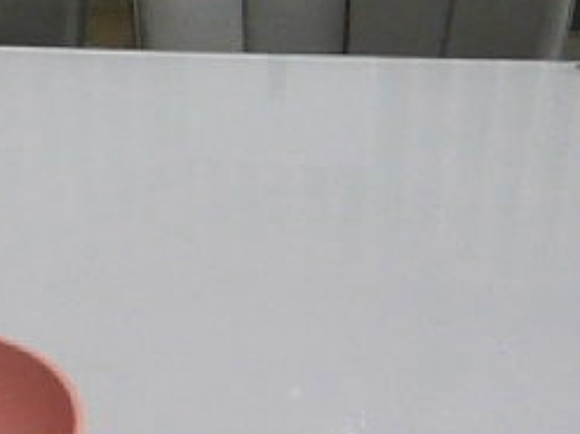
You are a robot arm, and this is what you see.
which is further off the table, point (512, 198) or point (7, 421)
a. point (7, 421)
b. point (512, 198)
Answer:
a
